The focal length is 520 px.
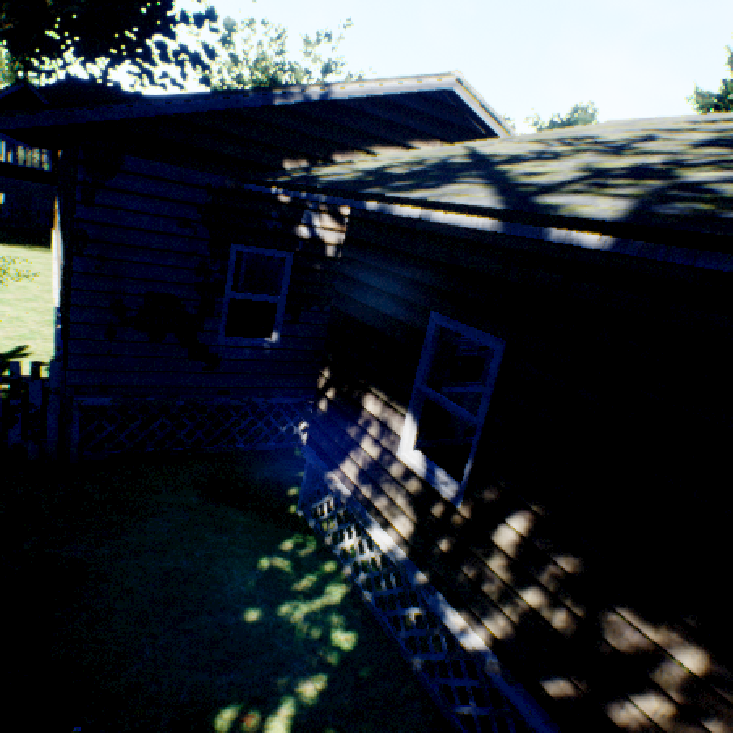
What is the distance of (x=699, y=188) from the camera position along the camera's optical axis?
2583mm

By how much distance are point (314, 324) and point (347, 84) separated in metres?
3.72

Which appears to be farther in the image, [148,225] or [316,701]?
[148,225]

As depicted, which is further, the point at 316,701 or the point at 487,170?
the point at 316,701

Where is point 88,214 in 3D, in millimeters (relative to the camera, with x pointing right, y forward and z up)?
(-3683, 6710, 2017)

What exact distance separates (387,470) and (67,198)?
8598 millimetres

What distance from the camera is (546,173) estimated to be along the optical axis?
12.0ft

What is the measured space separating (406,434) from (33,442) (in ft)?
18.1

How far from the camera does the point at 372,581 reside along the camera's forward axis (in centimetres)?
610

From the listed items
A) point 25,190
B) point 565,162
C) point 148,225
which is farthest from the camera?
point 25,190

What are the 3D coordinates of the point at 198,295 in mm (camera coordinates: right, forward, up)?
(-2569, 7785, 1093)

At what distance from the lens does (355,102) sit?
800cm

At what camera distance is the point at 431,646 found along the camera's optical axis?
5198 millimetres

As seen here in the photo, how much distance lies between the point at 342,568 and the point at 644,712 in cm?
394

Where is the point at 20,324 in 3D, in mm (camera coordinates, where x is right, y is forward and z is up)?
(-8998, 13183, 1110)

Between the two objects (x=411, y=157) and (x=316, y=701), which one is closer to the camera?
(x=316, y=701)

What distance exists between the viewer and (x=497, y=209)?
104 inches

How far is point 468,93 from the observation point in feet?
27.3

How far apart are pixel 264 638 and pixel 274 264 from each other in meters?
15.0

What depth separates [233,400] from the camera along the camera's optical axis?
337 inches

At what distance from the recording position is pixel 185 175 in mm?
7139

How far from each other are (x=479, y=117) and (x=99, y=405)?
7624mm

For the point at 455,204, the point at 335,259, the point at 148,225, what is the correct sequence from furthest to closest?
the point at 335,259
the point at 148,225
the point at 455,204
